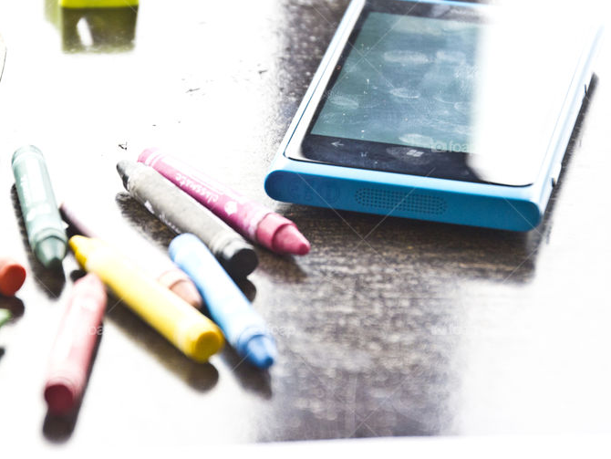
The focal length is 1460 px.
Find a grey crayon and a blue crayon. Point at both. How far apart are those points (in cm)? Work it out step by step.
Grey crayon: pixel (189, 217), depth: about 31.9 cm
Blue crayon: pixel (224, 301), depth: about 29.3 cm
Offset across the image: about 1.8 cm
Depth offset = 31.9 - 29.3 = 2.6 cm
Straight-line distance = sqrt(offset across the image^2 + depth offset^2) = sqrt(1.8^2 + 2.6^2) = 3.2 cm
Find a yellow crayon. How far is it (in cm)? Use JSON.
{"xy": [150, 299], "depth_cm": 29.2}
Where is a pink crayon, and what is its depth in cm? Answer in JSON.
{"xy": [230, 205], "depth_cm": 32.4}
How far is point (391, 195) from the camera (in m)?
0.323
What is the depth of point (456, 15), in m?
0.395
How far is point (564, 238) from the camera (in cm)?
32.5
